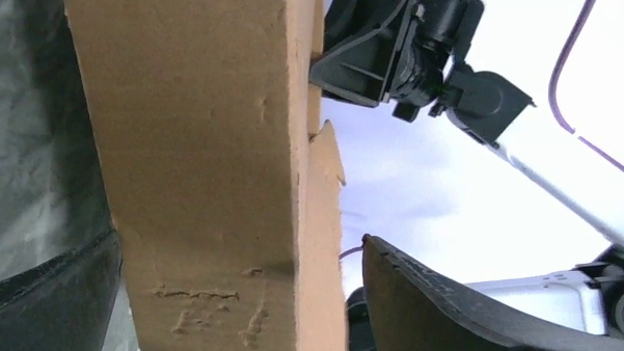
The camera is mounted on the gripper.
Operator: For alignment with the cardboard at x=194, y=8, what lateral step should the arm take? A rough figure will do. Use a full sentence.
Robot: The horizontal offset in the image from the tool tip to the cardboard at x=194, y=8 is 0.01 metres left.
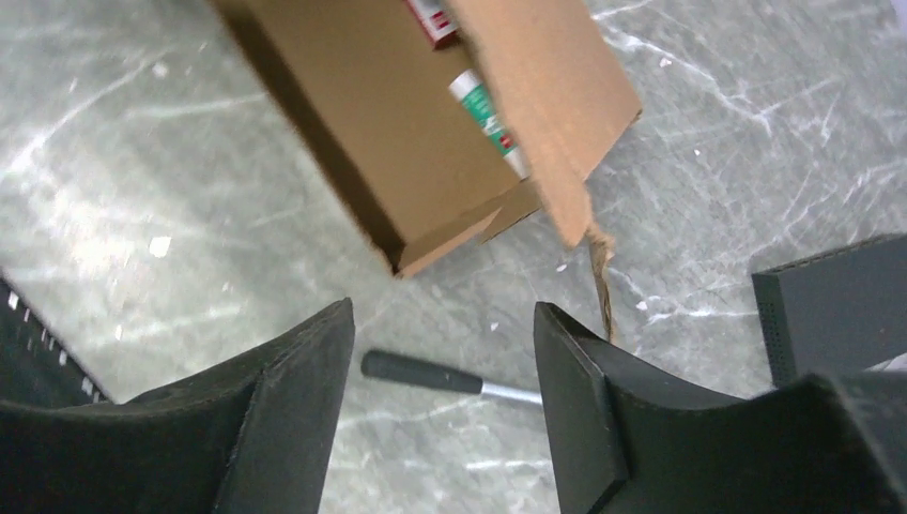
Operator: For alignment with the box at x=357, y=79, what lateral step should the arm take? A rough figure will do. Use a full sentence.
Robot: The horizontal offset in the image from the tool tip to the box at x=357, y=79 is 0.06 metres left.
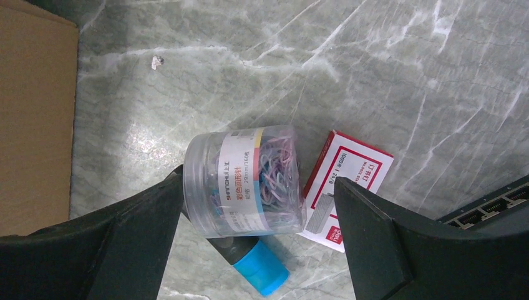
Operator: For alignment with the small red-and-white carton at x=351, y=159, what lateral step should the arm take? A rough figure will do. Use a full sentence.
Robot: The horizontal offset in the image from the tool tip to the small red-and-white carton at x=351, y=159 is 0.05 metres right.
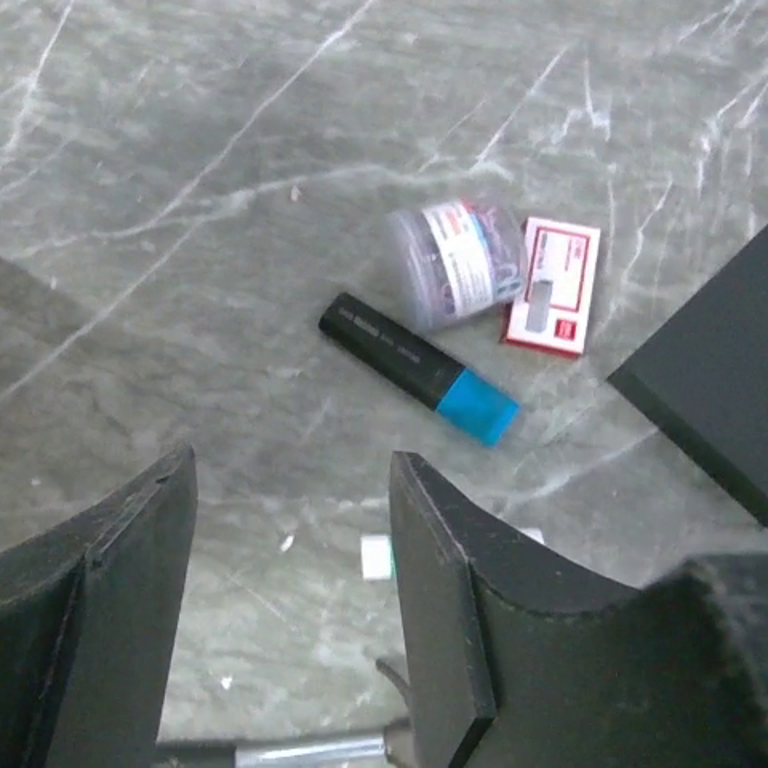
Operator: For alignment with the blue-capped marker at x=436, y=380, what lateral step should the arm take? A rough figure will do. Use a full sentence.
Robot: The horizontal offset in the image from the tool tip to the blue-capped marker at x=436, y=380 is 0.06 metres right.
